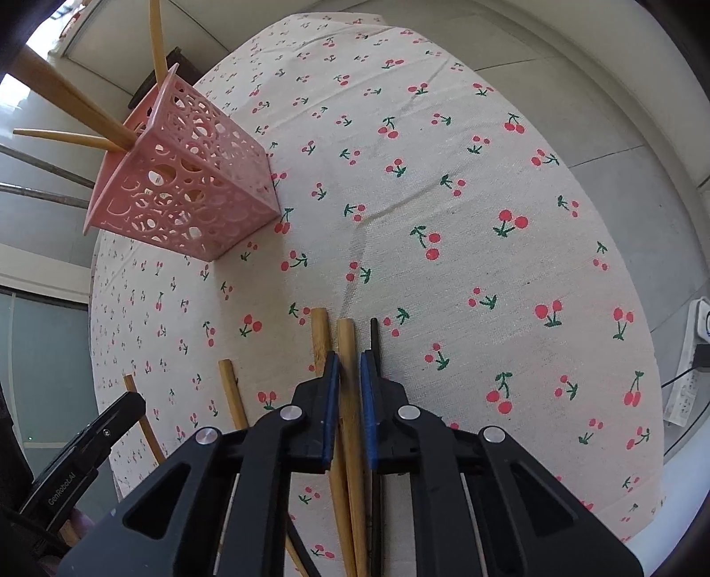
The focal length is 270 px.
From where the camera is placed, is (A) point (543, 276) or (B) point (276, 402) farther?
(B) point (276, 402)

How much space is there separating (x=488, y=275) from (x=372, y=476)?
0.111 metres

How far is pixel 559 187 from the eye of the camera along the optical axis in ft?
0.324

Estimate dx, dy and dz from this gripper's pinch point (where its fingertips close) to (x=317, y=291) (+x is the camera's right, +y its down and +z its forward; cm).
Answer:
(-1.8, -3.8, 1.3)

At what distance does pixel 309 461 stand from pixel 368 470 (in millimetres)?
71

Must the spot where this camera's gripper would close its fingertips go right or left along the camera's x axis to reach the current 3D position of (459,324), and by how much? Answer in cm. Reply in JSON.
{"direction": "right", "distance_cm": 4.7}

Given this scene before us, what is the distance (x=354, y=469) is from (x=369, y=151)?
0.171 m

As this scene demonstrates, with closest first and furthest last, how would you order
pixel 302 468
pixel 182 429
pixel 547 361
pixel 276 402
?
pixel 302 468, pixel 547 361, pixel 276 402, pixel 182 429

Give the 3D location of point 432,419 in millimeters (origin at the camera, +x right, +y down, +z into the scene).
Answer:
(25, 37, 73)

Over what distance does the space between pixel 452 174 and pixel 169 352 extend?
0.241 meters

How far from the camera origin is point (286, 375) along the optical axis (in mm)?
141

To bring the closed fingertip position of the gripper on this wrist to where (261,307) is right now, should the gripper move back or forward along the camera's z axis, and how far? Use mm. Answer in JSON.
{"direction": "forward", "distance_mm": 26}

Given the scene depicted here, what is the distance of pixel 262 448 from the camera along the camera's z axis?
0.061 m

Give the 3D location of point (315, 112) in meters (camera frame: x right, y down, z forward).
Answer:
(-0.025, -0.132, 0.167)

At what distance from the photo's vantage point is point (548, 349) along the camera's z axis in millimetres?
94

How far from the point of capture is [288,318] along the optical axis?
147mm

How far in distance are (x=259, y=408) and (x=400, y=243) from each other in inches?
4.76

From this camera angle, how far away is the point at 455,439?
70 millimetres

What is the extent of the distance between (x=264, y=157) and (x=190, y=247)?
8.1 cm

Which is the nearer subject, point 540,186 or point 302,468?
point 302,468

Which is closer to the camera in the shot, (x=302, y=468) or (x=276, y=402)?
(x=302, y=468)

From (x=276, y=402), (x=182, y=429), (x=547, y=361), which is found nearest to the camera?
(x=547, y=361)

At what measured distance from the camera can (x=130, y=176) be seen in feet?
0.267

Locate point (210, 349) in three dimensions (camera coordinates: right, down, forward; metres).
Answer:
(-0.097, 0.038, 0.169)

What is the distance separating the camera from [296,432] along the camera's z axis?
7.2cm

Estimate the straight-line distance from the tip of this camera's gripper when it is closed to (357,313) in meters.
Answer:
0.027

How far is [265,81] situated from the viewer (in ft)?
0.629
